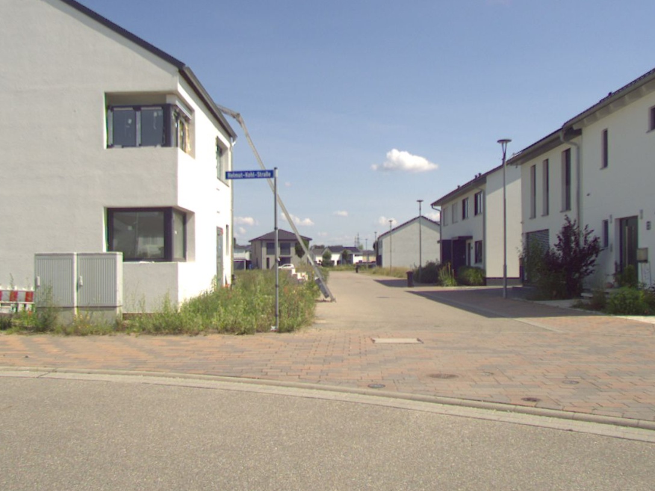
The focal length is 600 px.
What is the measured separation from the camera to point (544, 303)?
19145 mm

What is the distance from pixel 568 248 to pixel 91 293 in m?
15.2

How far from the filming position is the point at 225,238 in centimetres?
2136

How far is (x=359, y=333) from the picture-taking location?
10891 millimetres

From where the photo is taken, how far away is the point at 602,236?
20.5 metres

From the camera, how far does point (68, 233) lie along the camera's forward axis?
14598 mm

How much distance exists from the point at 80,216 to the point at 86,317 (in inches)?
187

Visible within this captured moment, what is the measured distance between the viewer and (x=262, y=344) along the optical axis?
9.52 m

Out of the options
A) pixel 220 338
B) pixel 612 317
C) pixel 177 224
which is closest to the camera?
pixel 220 338

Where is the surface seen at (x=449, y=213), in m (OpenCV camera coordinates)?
(9.01, -2.33, 45.54)

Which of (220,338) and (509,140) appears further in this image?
(509,140)

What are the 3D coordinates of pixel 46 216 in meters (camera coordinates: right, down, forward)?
(-7.04, -0.72, 14.60)

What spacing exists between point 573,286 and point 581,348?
1188 cm

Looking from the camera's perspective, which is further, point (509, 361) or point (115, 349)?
point (115, 349)

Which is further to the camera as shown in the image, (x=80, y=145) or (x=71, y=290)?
(x=80, y=145)

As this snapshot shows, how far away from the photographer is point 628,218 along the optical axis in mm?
19074

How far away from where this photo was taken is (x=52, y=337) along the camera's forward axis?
10.1 m

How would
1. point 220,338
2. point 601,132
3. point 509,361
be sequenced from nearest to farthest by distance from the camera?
point 509,361 < point 220,338 < point 601,132

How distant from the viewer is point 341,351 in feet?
28.9

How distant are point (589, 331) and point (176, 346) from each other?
734 centimetres

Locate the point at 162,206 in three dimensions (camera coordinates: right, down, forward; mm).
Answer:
(-4085, -937, 14612)

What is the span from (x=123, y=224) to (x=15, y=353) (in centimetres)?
678

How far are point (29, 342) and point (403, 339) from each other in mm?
6244
